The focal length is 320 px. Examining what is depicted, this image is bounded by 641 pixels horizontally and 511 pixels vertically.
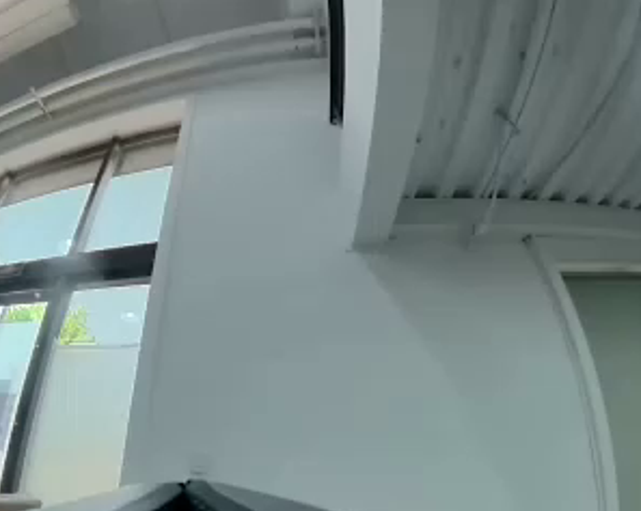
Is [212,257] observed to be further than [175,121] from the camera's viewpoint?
No

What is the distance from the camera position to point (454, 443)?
131.3 cm

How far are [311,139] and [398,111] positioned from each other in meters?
1.325

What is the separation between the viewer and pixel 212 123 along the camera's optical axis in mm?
2710

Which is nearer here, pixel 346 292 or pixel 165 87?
pixel 346 292

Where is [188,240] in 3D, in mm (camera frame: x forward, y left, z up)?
(1889, 778, 111)

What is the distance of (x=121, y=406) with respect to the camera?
1512mm

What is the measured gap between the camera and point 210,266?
1.778m

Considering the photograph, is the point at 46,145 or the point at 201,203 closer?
the point at 201,203

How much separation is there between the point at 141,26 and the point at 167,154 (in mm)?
1492

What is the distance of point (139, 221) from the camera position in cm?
245.7

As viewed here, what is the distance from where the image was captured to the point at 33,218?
2.494 metres

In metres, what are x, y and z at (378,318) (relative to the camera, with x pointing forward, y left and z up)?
(1.643, -0.287, -0.293)

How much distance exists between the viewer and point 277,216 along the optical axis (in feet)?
6.644

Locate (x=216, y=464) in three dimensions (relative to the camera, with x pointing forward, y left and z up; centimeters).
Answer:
(114.8, 37.8, -87.6)

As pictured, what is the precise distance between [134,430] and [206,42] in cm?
337.8

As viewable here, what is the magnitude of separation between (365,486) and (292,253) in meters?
1.203

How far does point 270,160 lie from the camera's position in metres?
2.364

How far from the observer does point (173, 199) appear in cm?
211.7

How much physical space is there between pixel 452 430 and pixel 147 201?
2.726m

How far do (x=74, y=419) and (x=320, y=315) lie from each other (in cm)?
160.7
